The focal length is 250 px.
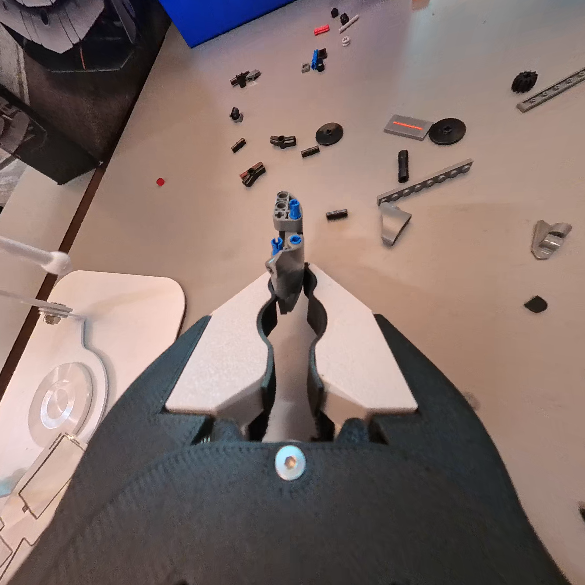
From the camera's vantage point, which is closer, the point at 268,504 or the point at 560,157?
the point at 268,504

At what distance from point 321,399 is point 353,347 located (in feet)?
0.065

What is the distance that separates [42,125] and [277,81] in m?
0.249

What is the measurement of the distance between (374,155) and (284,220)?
0.126 meters

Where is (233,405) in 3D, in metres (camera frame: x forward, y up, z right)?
(0.065, -0.030, -0.015)

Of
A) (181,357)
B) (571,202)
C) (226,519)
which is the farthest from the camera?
(571,202)

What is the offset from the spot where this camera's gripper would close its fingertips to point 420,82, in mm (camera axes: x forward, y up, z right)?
(54, 161, 107)

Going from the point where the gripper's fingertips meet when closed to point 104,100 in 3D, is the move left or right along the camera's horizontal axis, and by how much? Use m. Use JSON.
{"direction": "left", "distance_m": 0.230}

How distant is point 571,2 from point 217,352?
356mm

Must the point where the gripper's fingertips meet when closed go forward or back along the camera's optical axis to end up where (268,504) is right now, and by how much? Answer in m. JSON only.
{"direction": "back", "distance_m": 0.108}

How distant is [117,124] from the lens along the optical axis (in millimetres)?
317

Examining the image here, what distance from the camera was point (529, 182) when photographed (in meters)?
0.157

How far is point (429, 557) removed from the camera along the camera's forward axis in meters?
0.038

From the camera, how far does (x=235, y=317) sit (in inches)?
3.66

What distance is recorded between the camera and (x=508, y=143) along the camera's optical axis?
0.554ft

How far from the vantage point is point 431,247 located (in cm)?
16.2

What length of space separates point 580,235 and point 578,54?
144mm

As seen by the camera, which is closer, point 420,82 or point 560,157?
point 560,157

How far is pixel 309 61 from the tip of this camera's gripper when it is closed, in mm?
248

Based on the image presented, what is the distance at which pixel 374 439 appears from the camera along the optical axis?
2.41 inches

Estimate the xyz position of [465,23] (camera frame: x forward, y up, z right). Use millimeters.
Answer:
(211, 231, 149)

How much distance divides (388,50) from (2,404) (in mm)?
479

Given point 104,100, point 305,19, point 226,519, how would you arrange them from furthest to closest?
point 104,100 → point 305,19 → point 226,519

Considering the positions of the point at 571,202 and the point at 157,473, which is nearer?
the point at 157,473

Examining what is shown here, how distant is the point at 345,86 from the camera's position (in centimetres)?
22.9

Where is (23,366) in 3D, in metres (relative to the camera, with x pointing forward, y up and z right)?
(0.229, -0.070, -0.251)

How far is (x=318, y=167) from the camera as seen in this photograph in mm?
209
